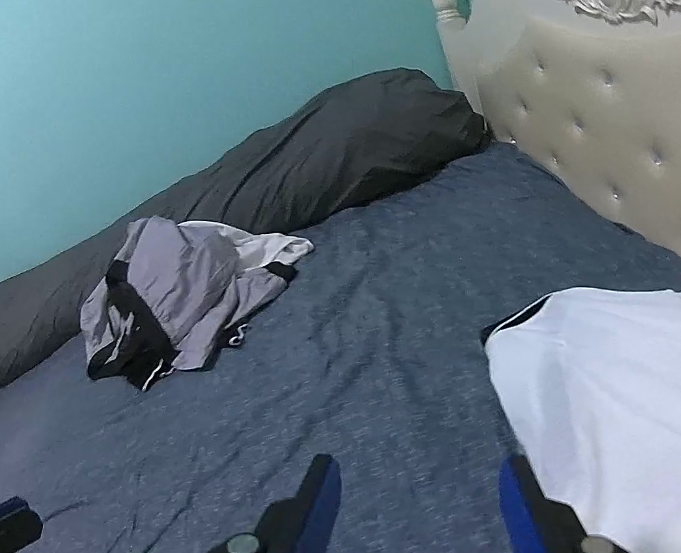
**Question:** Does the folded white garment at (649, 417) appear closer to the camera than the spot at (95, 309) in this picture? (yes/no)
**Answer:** yes

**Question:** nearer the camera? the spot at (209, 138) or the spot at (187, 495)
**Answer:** the spot at (187, 495)

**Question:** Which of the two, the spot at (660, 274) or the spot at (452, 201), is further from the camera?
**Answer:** the spot at (452, 201)

